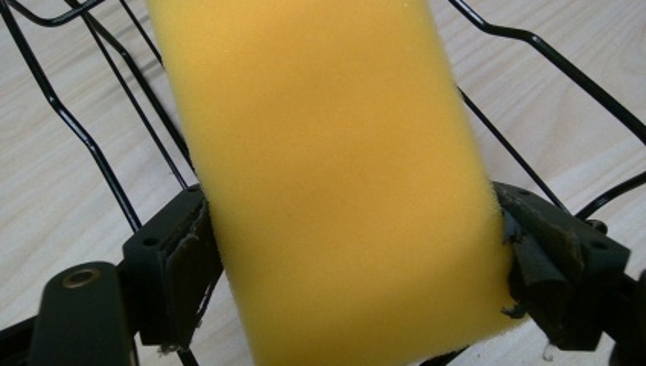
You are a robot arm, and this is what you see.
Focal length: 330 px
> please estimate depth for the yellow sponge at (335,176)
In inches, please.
From the viewpoint of this photo, the yellow sponge at (335,176) is 3.1 in away.
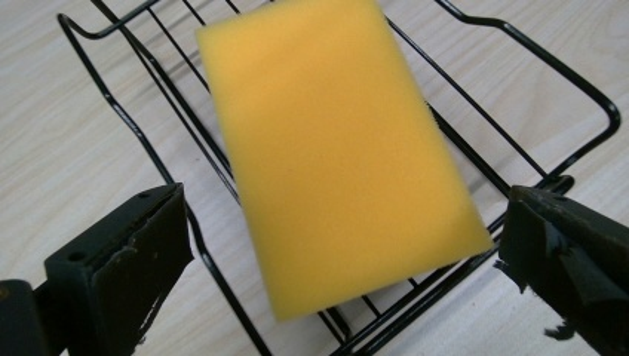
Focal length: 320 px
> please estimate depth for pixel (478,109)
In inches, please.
From the viewpoint of this photo, pixel (478,109) is 6.9 in away.
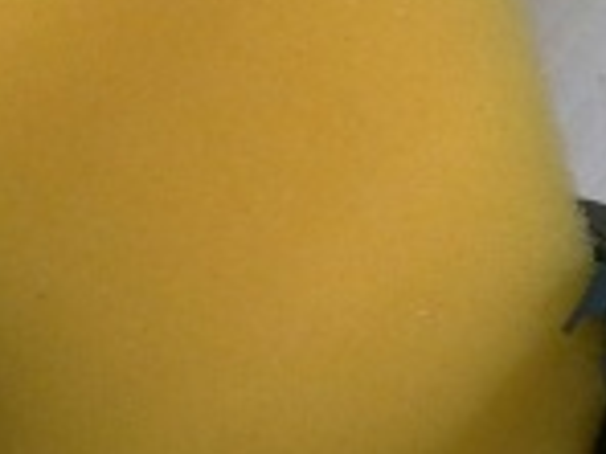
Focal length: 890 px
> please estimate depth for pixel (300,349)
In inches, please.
From the viewpoint of this photo, pixel (300,349) is 3.1 in away.
